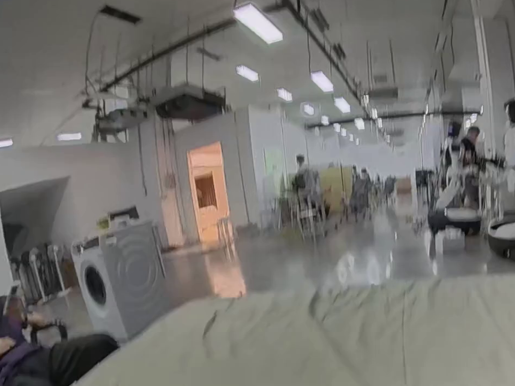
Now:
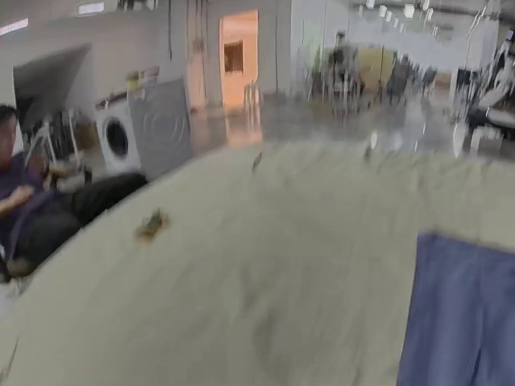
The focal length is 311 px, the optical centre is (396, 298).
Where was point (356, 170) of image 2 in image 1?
[301, 324]
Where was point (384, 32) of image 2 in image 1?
[342, 147]
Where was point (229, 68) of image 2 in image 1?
[203, 202]
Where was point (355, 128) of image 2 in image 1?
[327, 252]
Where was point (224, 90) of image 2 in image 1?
[199, 226]
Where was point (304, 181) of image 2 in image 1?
[249, 348]
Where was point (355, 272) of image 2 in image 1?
out of view
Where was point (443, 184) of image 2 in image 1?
[385, 326]
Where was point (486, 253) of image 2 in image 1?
out of view
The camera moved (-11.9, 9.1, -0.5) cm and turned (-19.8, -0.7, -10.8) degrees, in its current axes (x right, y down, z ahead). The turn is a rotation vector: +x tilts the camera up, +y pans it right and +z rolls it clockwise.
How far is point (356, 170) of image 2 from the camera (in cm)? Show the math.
Same point in image 1: (301, 324)
Lens distortion: too large to triangulate
Estimated depth ≈ 75.6 cm
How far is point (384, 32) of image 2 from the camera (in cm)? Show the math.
Same point in image 1: (342, 147)
Lens distortion: too large to triangulate
Estimated depth ≈ 485.7 cm
